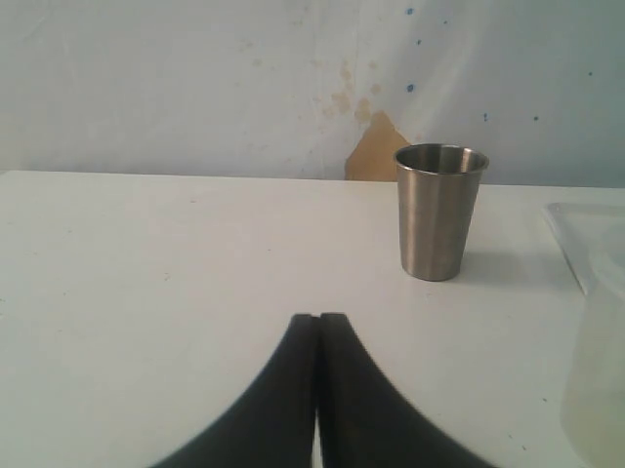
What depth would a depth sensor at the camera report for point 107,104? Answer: 28.9 inches
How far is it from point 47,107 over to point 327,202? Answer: 18.1 inches
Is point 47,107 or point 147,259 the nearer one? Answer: point 147,259
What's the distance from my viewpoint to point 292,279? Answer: 19.0 inches
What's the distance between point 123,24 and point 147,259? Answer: 14.4 inches
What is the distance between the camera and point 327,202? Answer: 25.7 inches
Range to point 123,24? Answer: 26.8 inches
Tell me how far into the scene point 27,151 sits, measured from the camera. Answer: 30.8 inches
